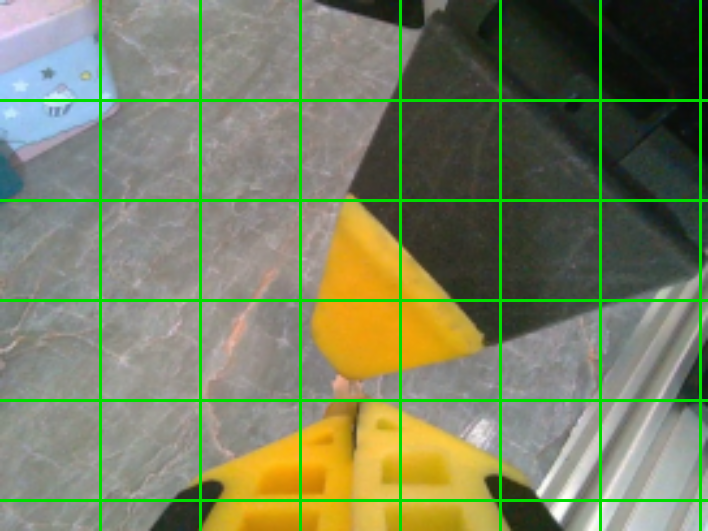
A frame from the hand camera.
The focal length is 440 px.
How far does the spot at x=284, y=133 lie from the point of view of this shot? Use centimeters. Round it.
~28 cm
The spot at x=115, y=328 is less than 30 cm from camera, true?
yes
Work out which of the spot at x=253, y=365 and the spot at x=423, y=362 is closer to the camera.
the spot at x=423, y=362
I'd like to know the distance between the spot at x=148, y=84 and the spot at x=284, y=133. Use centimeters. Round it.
~9 cm
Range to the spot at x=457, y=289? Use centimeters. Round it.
~7 cm
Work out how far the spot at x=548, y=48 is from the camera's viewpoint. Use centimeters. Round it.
~7 cm
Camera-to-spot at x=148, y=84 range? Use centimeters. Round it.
~27 cm
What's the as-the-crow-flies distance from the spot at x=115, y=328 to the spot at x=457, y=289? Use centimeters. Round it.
~20 cm
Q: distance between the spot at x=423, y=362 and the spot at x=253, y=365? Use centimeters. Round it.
~17 cm
